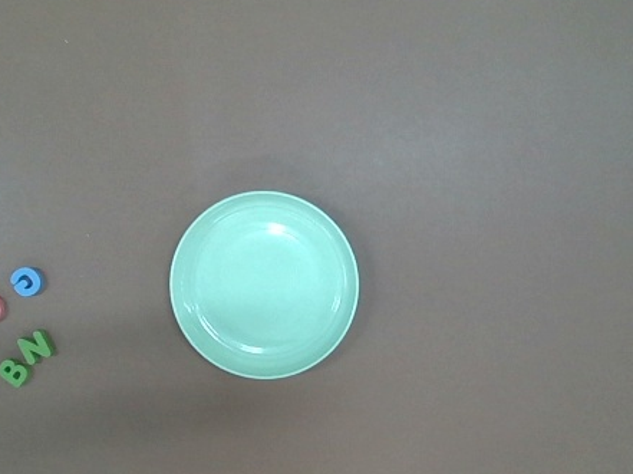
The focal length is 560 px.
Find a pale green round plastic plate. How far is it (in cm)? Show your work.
Position in the image: (263, 277)
Edges: (171, 285), (358, 285)
Size in pixels = 358 - 171 = 187 px
Actual size ≈ 19.7 cm
Depth = focal length * actual size / size in pixels = 560 * 19.7 / 187 = 59.0 cm
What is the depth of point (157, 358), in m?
0.619
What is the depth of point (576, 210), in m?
0.595
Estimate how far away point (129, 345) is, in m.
0.618
